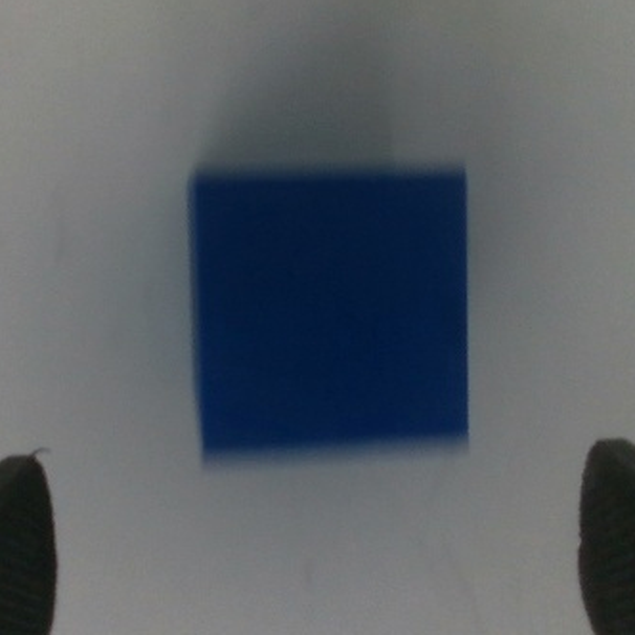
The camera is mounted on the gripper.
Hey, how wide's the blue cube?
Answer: Probably around 52 millimeters.
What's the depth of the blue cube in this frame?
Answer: Maybe 160 millimeters.
